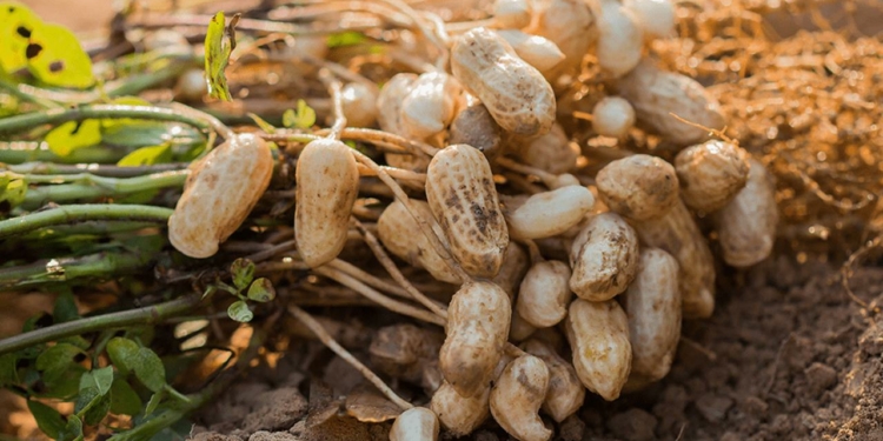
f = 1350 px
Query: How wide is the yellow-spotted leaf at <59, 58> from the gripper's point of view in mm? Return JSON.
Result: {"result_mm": 25}
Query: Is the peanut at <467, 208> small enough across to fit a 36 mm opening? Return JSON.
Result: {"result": true}
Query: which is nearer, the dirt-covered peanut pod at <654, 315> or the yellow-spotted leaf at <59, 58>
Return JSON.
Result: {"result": "dirt-covered peanut pod"}
